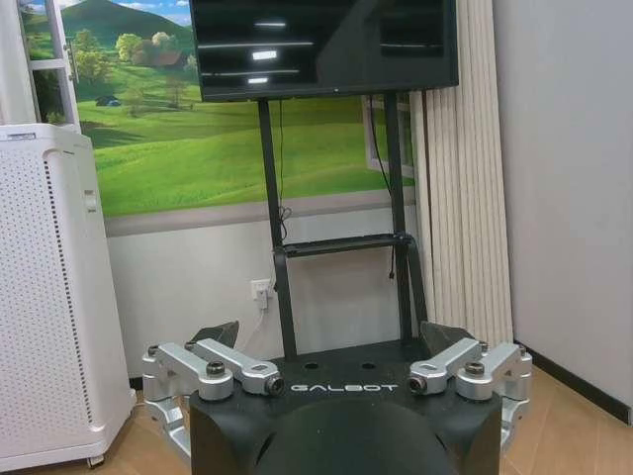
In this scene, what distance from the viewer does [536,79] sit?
1.395 metres

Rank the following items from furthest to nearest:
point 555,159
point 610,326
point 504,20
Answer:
point 504,20
point 555,159
point 610,326

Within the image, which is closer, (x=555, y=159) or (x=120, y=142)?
(x=555, y=159)

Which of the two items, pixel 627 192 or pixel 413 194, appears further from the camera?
pixel 413 194

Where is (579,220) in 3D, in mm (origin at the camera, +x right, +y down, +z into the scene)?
(903, -67, 1294)

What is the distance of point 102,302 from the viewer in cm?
126.5

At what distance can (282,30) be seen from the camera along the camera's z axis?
4.385 ft

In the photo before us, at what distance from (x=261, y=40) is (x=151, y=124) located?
57.2 centimetres

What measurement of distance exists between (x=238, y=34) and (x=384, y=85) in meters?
0.542

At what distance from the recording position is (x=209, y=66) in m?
1.315

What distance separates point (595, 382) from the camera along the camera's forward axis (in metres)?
1.298

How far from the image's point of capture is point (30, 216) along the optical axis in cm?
106.5

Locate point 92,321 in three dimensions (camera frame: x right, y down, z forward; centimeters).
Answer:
(-67.5, 25.0, 118.3)

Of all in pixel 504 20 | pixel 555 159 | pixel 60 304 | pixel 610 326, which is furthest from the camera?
pixel 504 20

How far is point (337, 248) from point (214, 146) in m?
0.677

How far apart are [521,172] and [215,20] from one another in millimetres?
1280

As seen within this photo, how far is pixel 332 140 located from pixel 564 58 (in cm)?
85.7

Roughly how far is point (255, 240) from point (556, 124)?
1.213 meters

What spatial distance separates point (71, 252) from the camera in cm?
110.9

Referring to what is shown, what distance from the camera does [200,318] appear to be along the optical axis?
168.0 centimetres

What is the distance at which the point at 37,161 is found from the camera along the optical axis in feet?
3.450

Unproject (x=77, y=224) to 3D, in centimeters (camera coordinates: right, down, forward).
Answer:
(-70.2, -4.8, 115.2)

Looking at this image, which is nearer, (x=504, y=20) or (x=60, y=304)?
(x=60, y=304)
